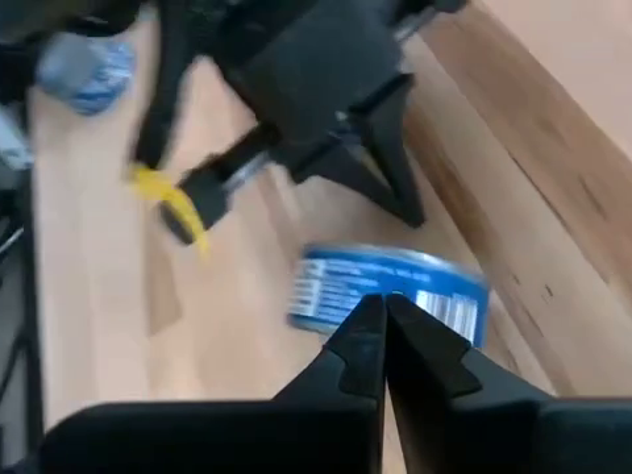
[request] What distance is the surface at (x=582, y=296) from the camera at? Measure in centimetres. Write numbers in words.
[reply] Nineteen centimetres.
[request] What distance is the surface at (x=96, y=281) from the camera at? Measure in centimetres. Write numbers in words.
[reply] Thirty-four centimetres.
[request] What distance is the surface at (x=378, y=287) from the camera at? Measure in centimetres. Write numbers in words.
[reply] Sixteen centimetres.
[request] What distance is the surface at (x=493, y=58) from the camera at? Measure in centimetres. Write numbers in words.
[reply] Twenty-five centimetres.
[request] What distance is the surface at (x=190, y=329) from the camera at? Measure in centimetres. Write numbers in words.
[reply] Twenty-nine centimetres.
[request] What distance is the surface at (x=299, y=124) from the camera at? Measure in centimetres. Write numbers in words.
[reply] Seventeen centimetres.
